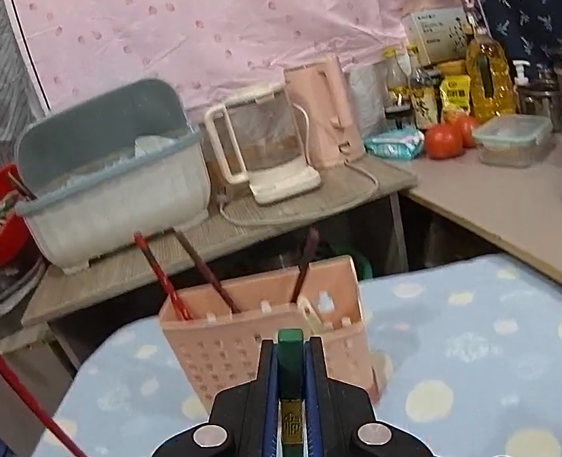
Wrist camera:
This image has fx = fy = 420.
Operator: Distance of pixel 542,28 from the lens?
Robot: It's about 91.9 centimetres away.
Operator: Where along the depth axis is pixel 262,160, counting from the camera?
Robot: 87.3 centimetres from the camera.
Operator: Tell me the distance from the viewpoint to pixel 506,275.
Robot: 52.6 centimetres or so.
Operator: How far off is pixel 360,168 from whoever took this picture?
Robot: Depth: 87.6 centimetres.
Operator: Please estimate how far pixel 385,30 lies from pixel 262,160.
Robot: Approximately 60.8 centimetres.
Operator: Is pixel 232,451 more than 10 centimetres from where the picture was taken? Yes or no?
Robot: no
